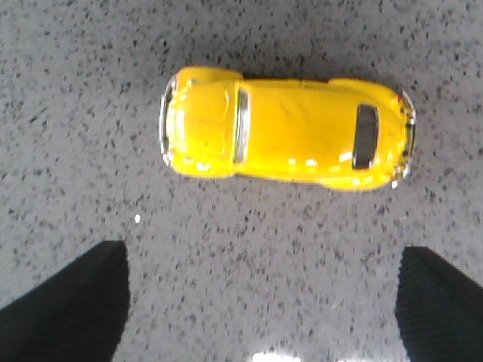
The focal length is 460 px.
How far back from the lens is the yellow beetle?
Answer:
roughly 7.1 in
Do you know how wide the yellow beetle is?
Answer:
roughly 1.6 in
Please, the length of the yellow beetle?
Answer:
roughly 4.4 in
